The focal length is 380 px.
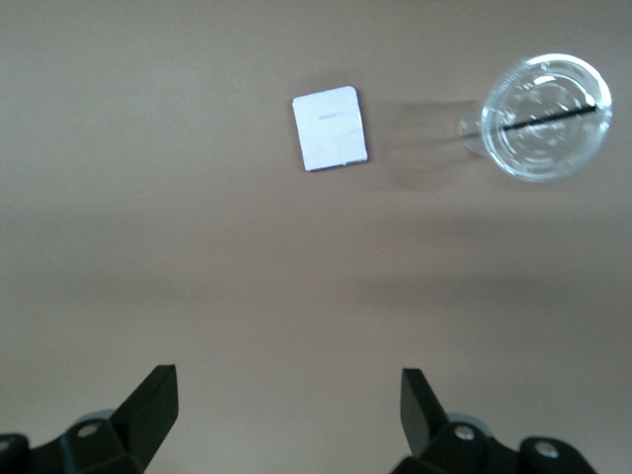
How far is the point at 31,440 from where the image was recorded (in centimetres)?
60.5

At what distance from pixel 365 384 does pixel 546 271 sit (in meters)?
0.277

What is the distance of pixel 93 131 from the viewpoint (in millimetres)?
483

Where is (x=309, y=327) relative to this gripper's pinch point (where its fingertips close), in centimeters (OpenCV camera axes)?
(-0.1, 6.0, 35.3)

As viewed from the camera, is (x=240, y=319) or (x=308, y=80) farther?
(x=240, y=319)

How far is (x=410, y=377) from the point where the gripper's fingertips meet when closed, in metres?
0.052

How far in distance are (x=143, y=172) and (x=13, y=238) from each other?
8.67 inches

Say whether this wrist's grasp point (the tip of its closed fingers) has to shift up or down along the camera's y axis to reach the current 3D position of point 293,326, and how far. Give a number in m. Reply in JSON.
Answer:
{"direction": "down", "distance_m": 0.059}

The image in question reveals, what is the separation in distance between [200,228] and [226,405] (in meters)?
0.265

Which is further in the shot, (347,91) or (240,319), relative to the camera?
(240,319)

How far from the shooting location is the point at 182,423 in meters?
0.573

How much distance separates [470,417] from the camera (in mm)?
522

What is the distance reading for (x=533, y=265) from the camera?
1.544 feet

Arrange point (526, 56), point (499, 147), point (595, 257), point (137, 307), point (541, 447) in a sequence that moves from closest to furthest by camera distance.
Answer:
point (541, 447) < point (499, 147) < point (526, 56) < point (595, 257) < point (137, 307)

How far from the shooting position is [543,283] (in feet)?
1.557

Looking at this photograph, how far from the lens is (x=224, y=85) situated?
0.456 metres

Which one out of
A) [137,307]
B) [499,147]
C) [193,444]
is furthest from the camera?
[193,444]

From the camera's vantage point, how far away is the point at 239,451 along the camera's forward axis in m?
0.575

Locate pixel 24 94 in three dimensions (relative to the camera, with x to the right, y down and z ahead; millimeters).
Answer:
(-373, -183, 480)

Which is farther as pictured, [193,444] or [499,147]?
[193,444]

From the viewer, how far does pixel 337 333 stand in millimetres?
515

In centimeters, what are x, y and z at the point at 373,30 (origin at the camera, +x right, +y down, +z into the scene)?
(6.2, -23.5, 42.8)

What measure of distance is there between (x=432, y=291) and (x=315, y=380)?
0.204m

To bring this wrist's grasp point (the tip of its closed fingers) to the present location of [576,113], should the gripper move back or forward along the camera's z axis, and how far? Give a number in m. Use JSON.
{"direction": "forward", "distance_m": 0.113}

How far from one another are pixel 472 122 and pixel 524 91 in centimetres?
13.5

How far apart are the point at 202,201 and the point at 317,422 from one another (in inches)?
13.78

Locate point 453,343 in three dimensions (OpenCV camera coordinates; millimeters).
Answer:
(179, 138, 503)
